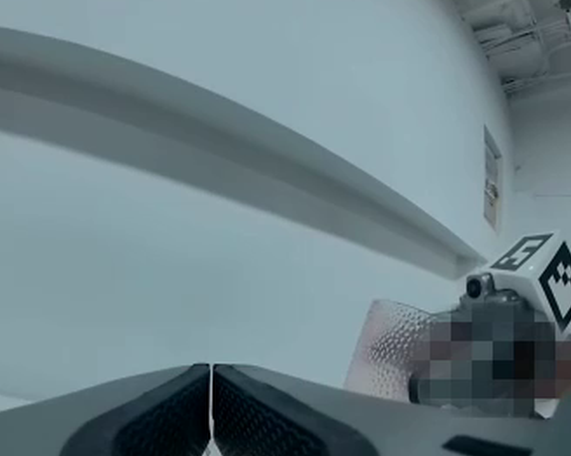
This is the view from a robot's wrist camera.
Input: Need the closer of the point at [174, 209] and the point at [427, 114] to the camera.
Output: The point at [174, 209].
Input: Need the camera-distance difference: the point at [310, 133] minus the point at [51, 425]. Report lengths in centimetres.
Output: 55.5 centimetres.
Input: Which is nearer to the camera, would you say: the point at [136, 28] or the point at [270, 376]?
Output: The point at [270, 376].
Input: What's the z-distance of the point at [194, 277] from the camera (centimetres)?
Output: 59.2 centimetres.
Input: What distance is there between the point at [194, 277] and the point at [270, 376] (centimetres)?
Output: 54.0 centimetres.
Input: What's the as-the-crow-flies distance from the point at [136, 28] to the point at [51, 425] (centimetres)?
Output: 56.6 centimetres.
